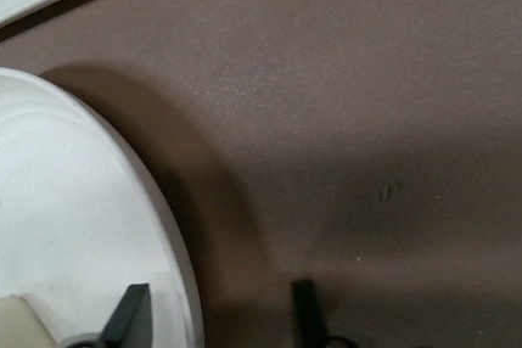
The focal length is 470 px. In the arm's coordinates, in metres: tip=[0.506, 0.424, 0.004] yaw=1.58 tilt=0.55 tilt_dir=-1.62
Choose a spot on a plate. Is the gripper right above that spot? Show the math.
Plate: at (22, 197)
Where the gripper would land: (231, 299)
Error right in the image ≈ -0.109 m
Error up in the image ≈ 0.027 m
Image right, in the arm's axes = (cos(yaw), sin(yaw)) = (cos(1.58), sin(1.58)) = (-0.009, 1.000)
Image up, in the arm's axes = (-sin(yaw), cos(yaw)) = (-1.000, -0.009)
Move = error right * image right + error up * image up = -0.109 * (-0.009, 1.000) + 0.027 * (-1.000, -0.009) = (-0.026, -0.109) m
Target = tip + move = (0.506, 0.424) + (-0.026, -0.109) = (0.480, 0.315) m
Distance to move = sqrt((-0.026)^2 + (-0.109)^2) = 0.112 m
Lined up (within 0.02 m)? 0.112 >= 0.02, so no
